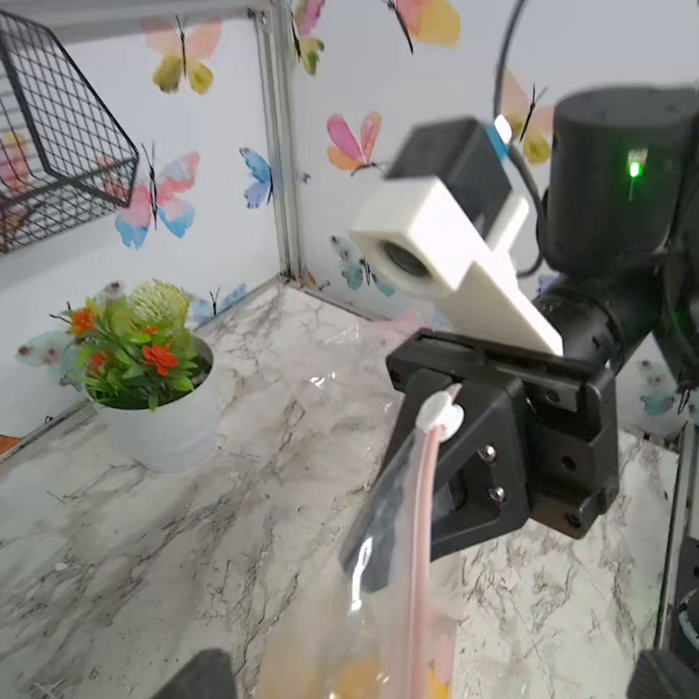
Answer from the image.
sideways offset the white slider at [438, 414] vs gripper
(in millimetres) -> 6 mm right, more or less.
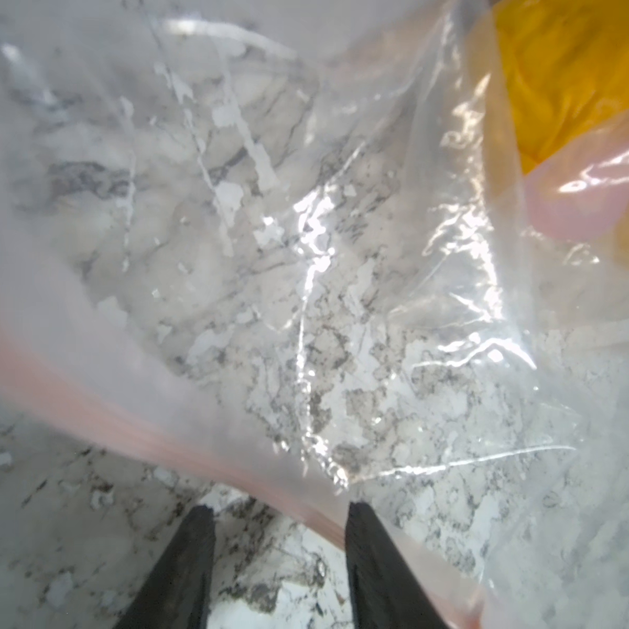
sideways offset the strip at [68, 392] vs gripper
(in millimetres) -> 48 mm left, more or less.
